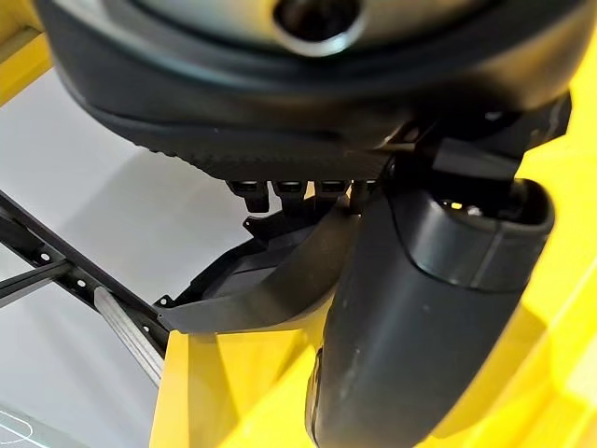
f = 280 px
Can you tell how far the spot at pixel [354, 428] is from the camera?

7.9 centimetres

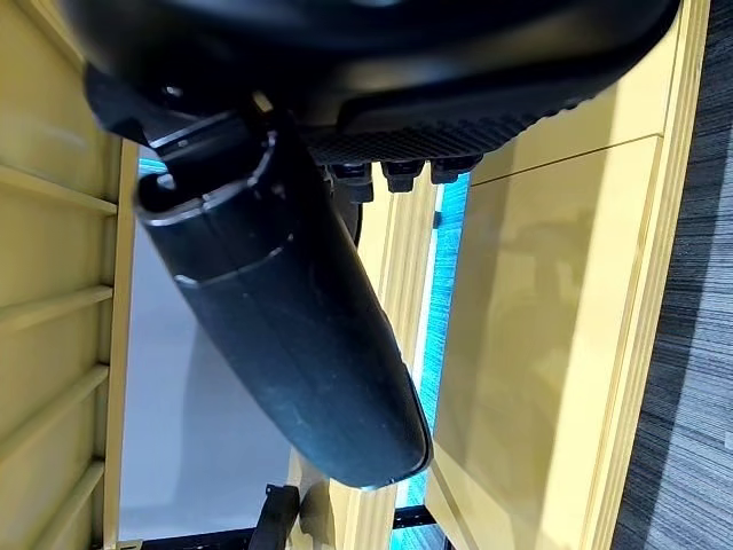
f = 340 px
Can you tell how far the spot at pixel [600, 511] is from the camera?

44.1 centimetres

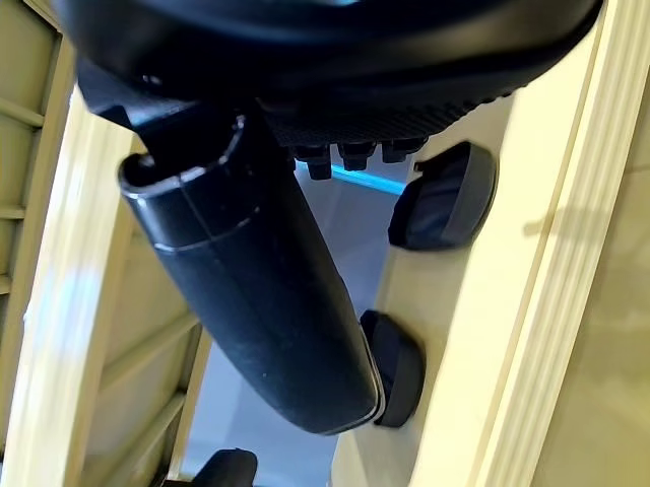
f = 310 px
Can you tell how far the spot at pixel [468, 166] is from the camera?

35.4 centimetres

